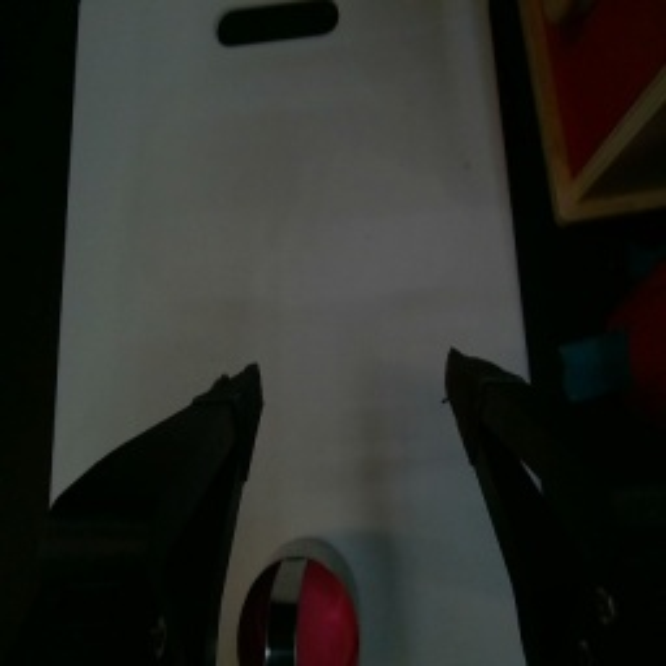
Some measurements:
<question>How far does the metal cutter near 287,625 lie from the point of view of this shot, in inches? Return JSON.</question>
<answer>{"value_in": 6}</answer>
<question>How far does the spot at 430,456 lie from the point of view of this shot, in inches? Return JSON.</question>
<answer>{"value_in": 8}</answer>
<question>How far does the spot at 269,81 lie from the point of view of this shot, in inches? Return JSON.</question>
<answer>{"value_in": 10}</answer>
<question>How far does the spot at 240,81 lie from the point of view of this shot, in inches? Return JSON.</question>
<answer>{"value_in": 10}</answer>
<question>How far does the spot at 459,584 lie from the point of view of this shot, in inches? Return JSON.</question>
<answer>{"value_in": 8}</answer>
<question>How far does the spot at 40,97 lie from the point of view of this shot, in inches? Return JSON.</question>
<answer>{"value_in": 10}</answer>
